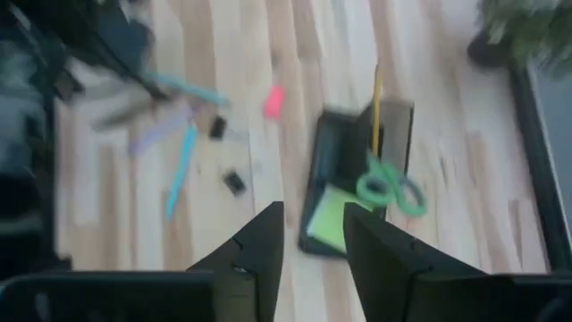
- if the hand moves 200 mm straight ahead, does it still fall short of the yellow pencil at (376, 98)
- Yes.
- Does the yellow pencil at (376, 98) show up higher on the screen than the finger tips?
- Yes.
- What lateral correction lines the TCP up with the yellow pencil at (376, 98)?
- 100 mm right.
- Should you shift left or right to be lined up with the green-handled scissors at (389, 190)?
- Right.
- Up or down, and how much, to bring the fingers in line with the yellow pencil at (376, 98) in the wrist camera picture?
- 4 mm up.
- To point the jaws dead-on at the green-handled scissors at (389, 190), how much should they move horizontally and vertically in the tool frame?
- 96 mm right; 78 mm down.
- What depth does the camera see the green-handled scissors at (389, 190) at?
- 303 mm.
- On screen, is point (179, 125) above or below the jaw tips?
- Above.
